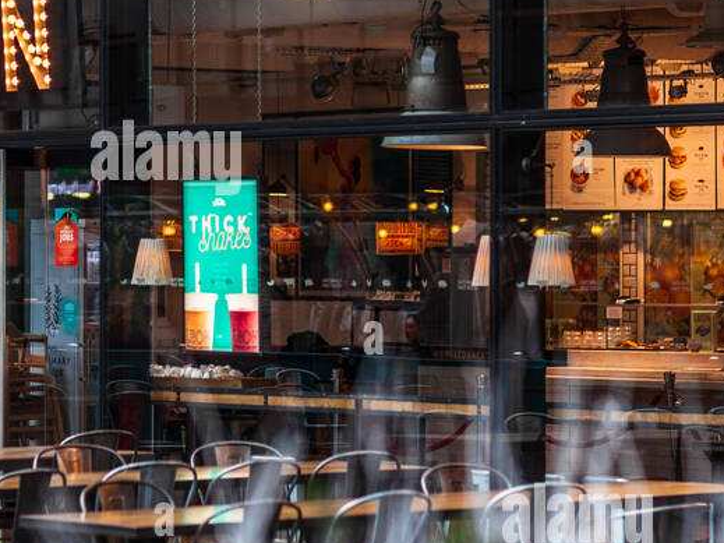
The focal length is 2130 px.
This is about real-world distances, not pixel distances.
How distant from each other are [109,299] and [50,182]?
1038 mm

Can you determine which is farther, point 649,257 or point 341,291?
point 649,257

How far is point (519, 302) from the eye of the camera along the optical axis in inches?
416

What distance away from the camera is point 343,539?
7.99 m

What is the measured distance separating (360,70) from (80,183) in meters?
2.08

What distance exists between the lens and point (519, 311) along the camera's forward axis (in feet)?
34.6

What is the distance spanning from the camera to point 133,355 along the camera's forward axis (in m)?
11.7

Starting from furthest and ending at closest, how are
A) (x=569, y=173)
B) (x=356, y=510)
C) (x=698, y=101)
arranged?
(x=569, y=173)
(x=698, y=101)
(x=356, y=510)

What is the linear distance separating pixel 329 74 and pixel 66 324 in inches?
95.1

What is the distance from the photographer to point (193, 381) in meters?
11.7

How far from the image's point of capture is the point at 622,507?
8703 mm

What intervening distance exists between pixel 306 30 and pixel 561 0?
5.03ft

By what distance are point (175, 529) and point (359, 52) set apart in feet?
13.5

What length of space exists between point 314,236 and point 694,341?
12.7 feet

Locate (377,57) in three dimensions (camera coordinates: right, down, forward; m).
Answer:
(0.08, -1.10, 11.04)

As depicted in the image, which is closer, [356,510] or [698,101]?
[356,510]

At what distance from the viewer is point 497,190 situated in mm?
10458

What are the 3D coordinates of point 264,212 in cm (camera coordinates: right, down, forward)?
(-52, -31, 1143)

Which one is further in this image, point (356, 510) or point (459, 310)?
point (459, 310)

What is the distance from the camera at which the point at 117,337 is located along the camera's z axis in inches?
463

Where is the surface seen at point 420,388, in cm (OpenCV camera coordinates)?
(31, 63, 1157)

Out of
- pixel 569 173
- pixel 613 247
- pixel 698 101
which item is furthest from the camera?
pixel 613 247

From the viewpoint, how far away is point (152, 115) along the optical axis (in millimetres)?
11561
